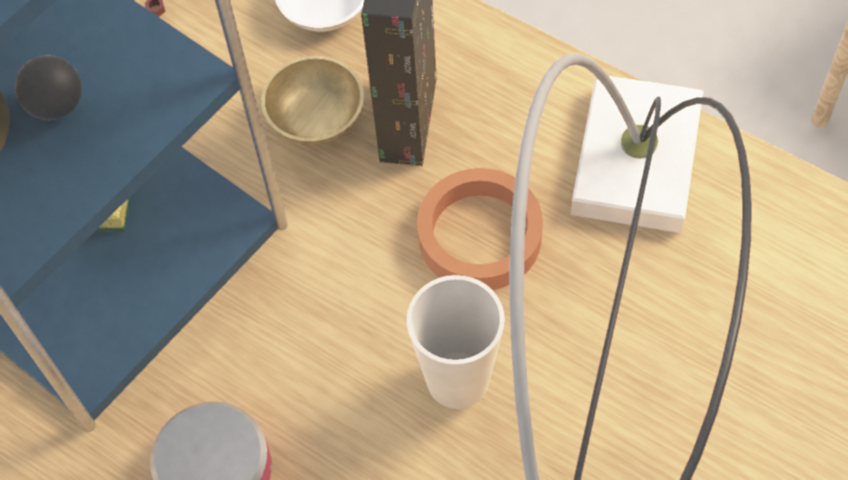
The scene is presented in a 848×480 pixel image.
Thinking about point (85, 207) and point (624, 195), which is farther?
point (624, 195)

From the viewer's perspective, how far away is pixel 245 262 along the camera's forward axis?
1105 mm

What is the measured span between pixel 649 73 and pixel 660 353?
132.2 centimetres

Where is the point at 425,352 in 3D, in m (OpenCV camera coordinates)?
(0.001, 0.077, 0.944)

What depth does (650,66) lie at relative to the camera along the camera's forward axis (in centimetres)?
231.6

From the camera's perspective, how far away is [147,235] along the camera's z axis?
110.5 cm

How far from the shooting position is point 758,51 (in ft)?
7.62

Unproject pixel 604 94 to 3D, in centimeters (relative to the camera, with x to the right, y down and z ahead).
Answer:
(15.0, -12.1, 113.9)

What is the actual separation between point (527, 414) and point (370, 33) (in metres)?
0.36

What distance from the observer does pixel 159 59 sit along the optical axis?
37.13 inches

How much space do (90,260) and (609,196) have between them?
1.367 ft

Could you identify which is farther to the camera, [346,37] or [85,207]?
[346,37]

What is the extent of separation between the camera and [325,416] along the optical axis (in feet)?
3.41

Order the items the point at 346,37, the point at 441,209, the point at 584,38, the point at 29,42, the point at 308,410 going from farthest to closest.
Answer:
the point at 584,38 > the point at 346,37 > the point at 441,209 > the point at 308,410 > the point at 29,42

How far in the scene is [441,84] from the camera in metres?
1.18

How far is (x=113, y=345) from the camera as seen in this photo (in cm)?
106.0

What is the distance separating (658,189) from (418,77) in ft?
0.70
